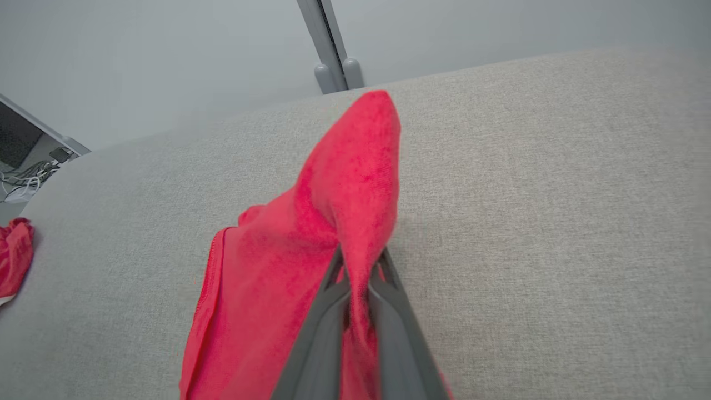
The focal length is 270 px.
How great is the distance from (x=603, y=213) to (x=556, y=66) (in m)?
0.200

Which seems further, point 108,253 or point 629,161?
point 108,253

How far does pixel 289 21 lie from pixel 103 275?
1.906 feet

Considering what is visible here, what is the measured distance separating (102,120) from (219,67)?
1.678 feet

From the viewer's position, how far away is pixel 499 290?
0.618ft

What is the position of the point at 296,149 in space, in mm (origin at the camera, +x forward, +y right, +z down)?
(319, -68, -85)

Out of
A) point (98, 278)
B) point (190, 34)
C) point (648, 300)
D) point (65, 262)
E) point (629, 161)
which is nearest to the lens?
point (648, 300)

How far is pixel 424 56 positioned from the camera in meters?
0.620

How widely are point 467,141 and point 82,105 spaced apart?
3.690 feet

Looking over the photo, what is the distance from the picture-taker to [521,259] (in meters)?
0.195

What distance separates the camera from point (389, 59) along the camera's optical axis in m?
0.633

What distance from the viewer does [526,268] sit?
0.627 ft

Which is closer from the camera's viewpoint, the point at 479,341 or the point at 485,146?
the point at 479,341

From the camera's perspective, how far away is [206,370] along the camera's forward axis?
0.209 meters

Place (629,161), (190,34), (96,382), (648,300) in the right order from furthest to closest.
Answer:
(190,34) → (96,382) → (629,161) → (648,300)

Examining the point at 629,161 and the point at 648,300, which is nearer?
the point at 648,300

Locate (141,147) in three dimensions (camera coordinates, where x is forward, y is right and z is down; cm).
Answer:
(45.2, -35.7, -12.6)

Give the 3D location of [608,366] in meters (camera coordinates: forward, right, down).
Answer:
(0.155, 0.150, 0.085)

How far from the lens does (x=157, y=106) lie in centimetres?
79.7

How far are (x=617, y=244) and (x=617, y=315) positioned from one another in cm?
5.0

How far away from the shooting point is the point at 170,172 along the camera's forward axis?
367mm

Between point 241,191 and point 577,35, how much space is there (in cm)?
73.3

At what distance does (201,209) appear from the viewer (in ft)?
1.001
